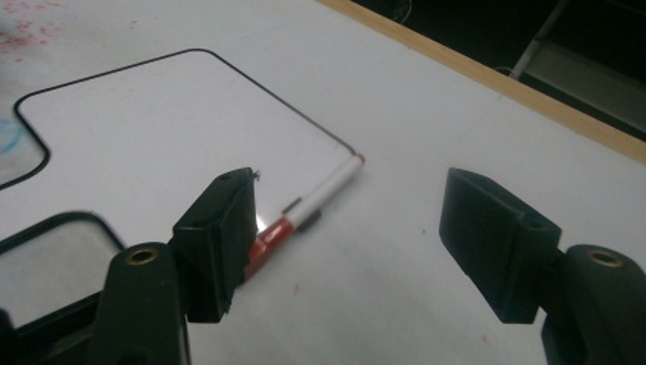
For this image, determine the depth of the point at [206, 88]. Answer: 27.5 cm
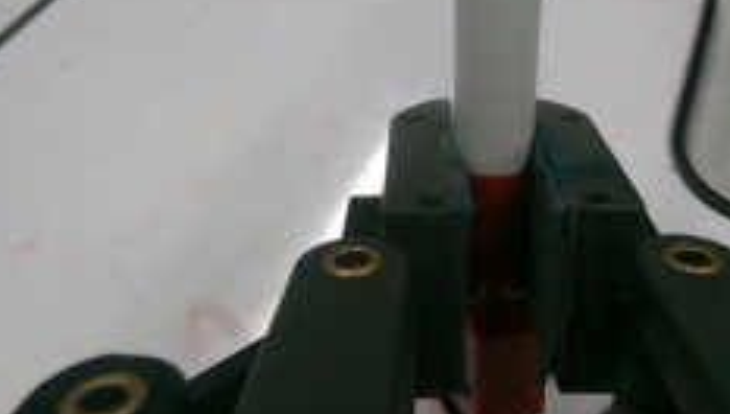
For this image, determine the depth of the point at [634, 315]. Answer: 6.6 cm
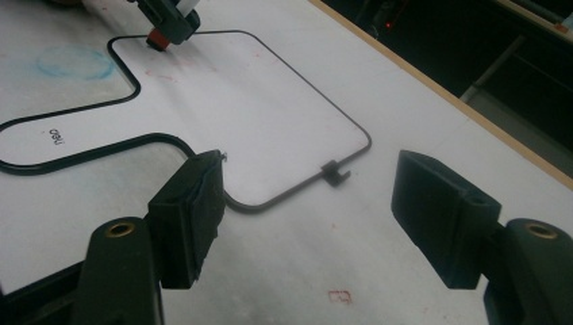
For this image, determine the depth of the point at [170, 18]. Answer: 22.2 cm
